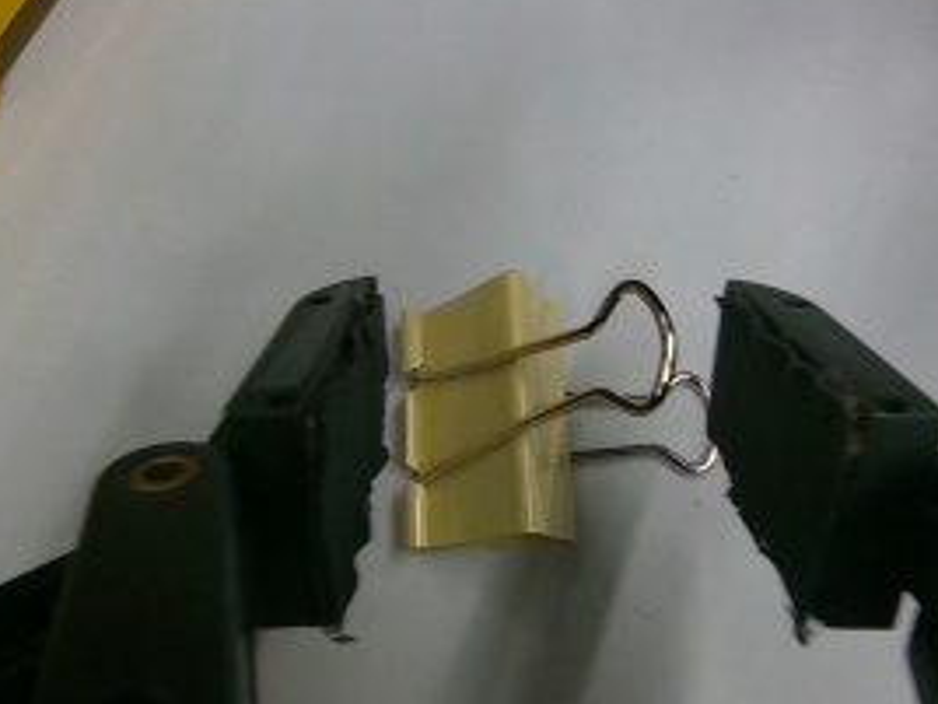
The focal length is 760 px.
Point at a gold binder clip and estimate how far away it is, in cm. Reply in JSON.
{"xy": [491, 457], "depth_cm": 11.7}
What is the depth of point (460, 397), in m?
0.125
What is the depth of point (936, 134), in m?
0.154
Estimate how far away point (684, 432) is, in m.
0.134
